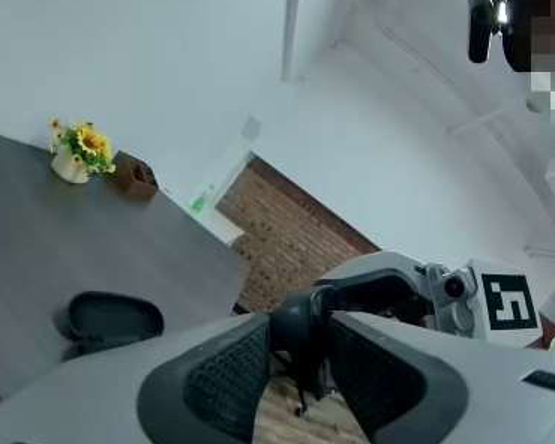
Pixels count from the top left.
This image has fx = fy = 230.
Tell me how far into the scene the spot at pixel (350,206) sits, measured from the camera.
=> Maybe 2.07 metres.
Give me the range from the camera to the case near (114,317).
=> Around 0.30 metres.
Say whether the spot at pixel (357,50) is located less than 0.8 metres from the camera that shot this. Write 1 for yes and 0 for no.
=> 0
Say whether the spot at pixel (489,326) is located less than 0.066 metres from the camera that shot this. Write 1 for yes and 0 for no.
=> 0
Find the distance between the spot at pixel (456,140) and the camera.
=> About 2.02 metres from the camera.
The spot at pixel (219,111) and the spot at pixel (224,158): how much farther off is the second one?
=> 0.57 metres.
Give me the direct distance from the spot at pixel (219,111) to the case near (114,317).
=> They're about 1.39 metres apart.
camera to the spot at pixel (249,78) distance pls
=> Roughly 1.36 metres.
